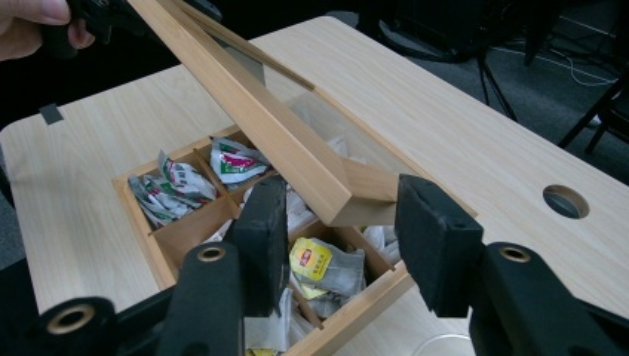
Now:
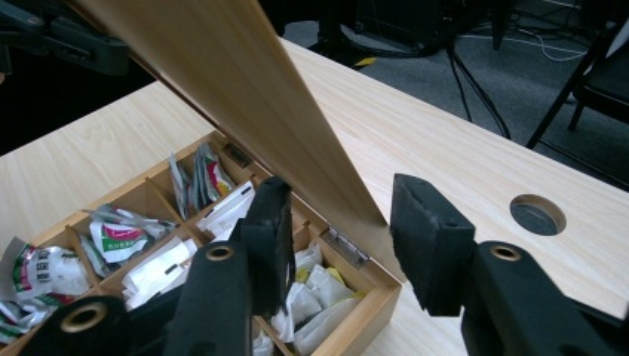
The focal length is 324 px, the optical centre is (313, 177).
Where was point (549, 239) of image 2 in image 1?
[574, 222]
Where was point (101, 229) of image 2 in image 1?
[220, 155]
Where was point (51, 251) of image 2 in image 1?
[183, 166]
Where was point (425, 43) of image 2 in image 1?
[457, 50]
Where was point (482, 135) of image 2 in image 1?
[523, 133]
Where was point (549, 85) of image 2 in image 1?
[573, 107]
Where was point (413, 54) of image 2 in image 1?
[444, 58]
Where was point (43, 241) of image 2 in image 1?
[177, 157]
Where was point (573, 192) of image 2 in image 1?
[597, 188]
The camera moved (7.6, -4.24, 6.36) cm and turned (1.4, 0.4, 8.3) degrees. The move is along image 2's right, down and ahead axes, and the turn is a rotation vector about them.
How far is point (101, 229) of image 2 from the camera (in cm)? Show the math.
Same point in image 1: (220, 155)
Lens distortion: small
With the camera's turn undone = (220, 155) rotated by (-1.4, -0.4, -8.3) degrees = (216, 177)
Parallax in x = 216 − 101 = 115 px
Pixels from centre = 216 − 313 = -97 px
Depth = (focal length × move right − pixels from centre × move ahead) ÷ parallax = (324 × 7.6 − (-97) × 6.36) ÷ 115 = (2462.4 − (-616.92)) ÷ 115 = 3079.32 ÷ 115 = 26.8 cm
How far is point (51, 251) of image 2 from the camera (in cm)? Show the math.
Same point in image 1: (183, 166)
Lens distortion: small
With the camera's turn undone = (183, 166) rotated by (-1.4, -0.4, -8.3) degrees = (181, 193)
Parallax in x = 181 − 51 = 130 px
Pixels from centre = 181 − 313 = -132 px
Depth = (focal length × move right − pixels from centre × move ahead) ÷ parallax = (324 × 7.6 − (-132) × 6.36) ÷ 130 = (2462.4 − (-839.52)) ÷ 130 = 3301.92 ÷ 130 = 25.4 cm
